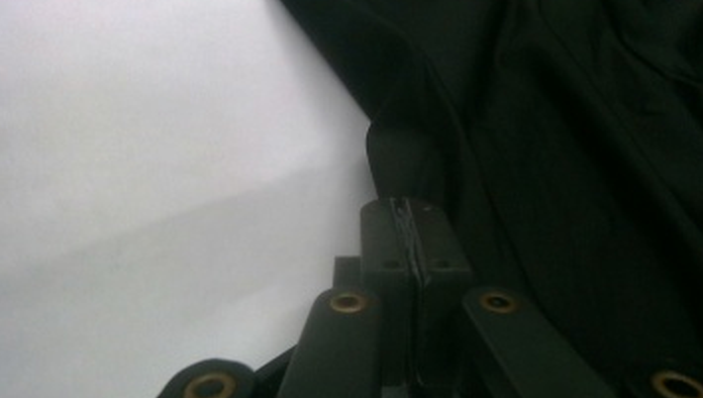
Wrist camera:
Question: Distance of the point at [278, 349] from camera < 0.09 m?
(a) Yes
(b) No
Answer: b

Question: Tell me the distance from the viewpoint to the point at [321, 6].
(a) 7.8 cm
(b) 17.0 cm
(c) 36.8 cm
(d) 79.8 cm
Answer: b

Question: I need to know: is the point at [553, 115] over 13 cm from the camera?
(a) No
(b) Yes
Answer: b

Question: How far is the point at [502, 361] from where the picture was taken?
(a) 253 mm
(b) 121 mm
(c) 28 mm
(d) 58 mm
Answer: d

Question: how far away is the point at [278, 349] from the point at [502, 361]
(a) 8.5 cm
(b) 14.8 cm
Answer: a

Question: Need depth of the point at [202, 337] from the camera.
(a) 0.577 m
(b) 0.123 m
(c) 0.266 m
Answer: b

